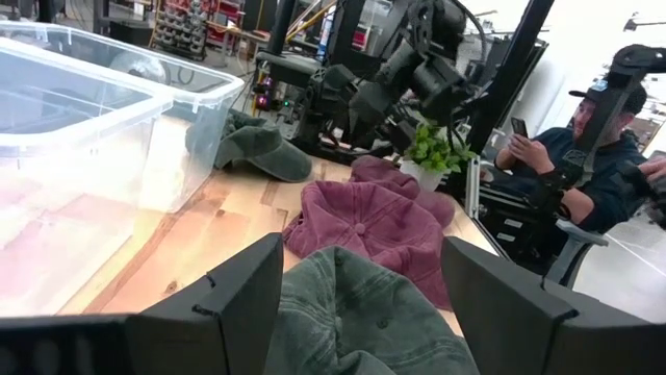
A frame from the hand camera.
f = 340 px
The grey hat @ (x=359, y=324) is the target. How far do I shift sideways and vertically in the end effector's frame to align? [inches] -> right 0.4, down 5.8
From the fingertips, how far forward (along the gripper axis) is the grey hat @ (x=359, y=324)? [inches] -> 5.1
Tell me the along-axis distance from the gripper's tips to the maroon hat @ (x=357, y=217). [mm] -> 343
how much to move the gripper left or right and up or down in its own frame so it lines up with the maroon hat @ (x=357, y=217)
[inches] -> right 0.8, down 5.7
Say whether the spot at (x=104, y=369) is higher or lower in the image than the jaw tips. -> lower
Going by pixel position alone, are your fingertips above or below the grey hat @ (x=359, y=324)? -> above
